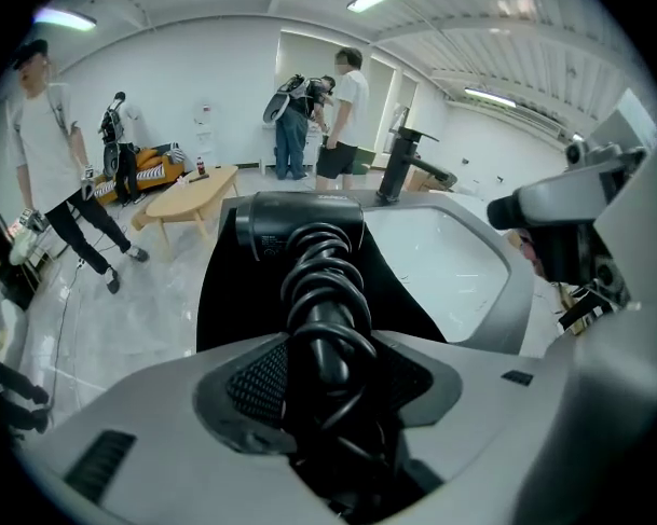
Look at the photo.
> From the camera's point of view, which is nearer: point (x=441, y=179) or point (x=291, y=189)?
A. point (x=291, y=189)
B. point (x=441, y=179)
B
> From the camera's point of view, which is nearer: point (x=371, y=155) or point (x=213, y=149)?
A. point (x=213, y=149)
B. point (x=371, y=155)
A
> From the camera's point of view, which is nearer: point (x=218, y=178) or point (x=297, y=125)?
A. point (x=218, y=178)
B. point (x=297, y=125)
A
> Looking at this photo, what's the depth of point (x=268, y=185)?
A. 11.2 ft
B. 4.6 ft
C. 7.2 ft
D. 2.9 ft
C
